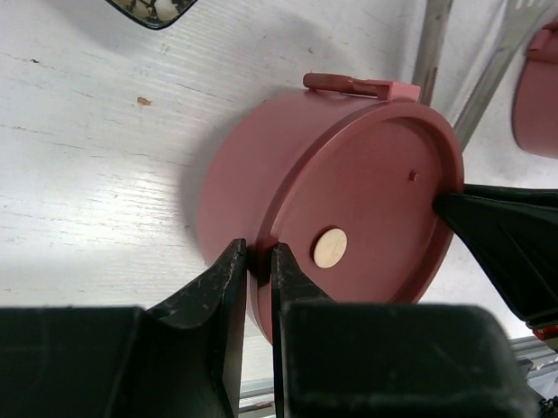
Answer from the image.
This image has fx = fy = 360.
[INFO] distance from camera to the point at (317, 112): 16 cm
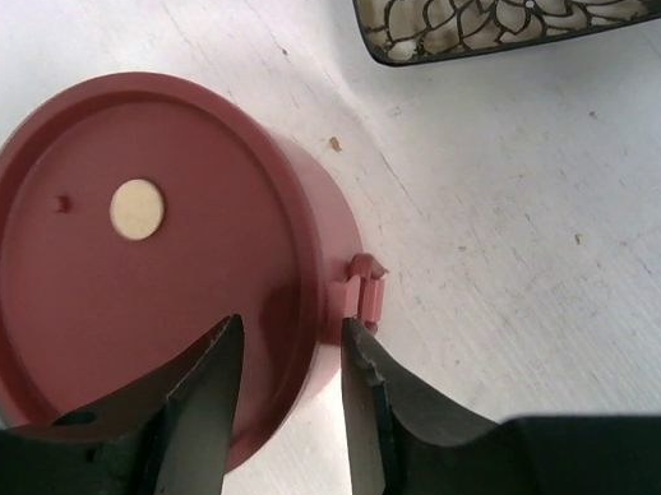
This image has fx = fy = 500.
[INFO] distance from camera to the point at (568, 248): 20 cm
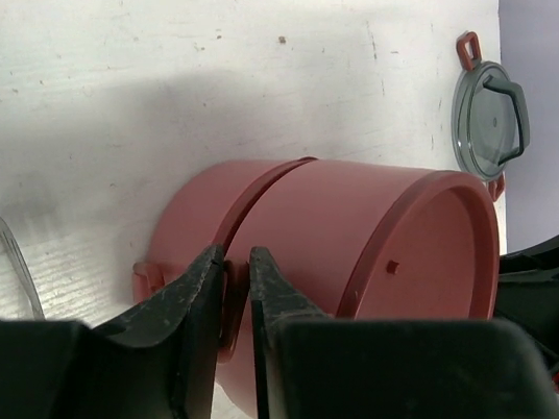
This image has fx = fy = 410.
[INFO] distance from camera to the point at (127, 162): 23 cm
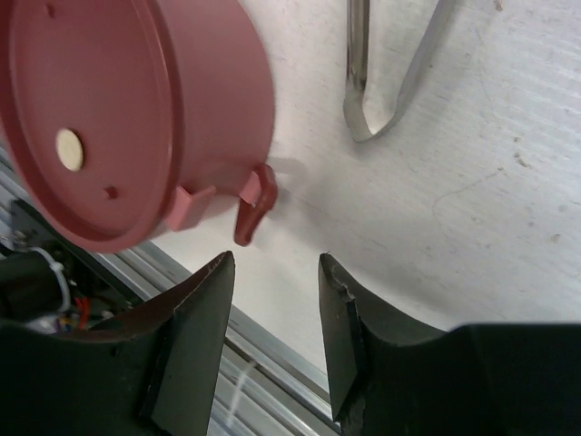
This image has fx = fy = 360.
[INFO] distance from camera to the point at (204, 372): 10 cm
